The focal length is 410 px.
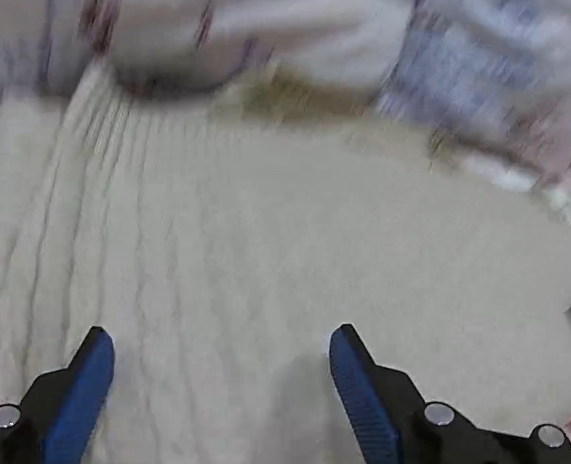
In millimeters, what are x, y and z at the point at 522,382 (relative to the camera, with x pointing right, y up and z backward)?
(129, -78, -184)

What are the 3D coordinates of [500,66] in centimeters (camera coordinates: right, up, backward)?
(21.9, 16.0, -34.5)

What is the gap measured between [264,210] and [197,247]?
1.72 inches

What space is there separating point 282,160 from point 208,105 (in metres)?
0.054

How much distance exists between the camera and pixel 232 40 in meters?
0.215

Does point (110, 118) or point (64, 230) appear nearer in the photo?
point (64, 230)

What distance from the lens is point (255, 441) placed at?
0.399 ft

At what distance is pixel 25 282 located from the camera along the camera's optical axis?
12.6 centimetres

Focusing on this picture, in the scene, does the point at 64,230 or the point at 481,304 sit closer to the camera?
the point at 64,230

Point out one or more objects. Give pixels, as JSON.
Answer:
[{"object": "beige cable-knit sweater", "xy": [225, 264]}]

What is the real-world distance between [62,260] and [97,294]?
0.020 meters

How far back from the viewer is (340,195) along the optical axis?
0.233 m

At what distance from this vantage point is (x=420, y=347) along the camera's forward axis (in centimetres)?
17.5

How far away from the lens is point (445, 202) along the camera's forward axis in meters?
0.280

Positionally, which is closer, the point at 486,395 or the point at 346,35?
the point at 486,395

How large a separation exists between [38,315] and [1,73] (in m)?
0.142

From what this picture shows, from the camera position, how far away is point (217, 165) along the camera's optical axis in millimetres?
210

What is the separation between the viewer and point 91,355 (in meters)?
0.095
